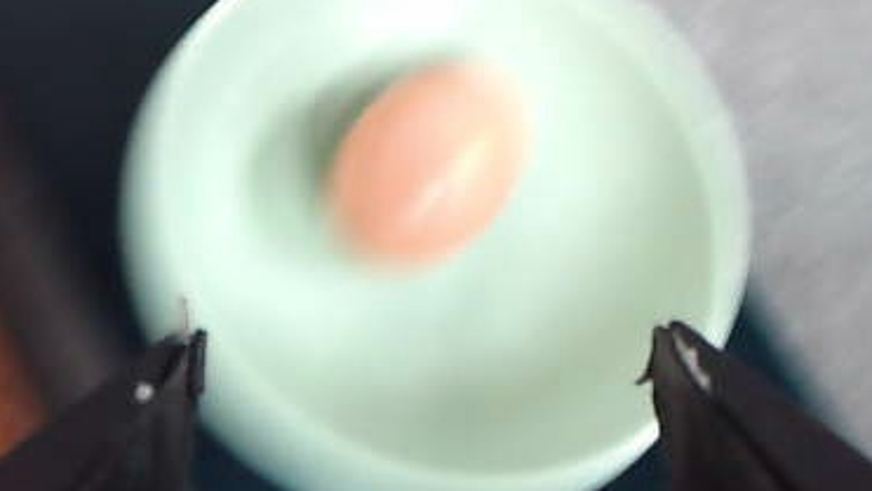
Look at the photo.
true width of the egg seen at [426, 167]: 62 mm
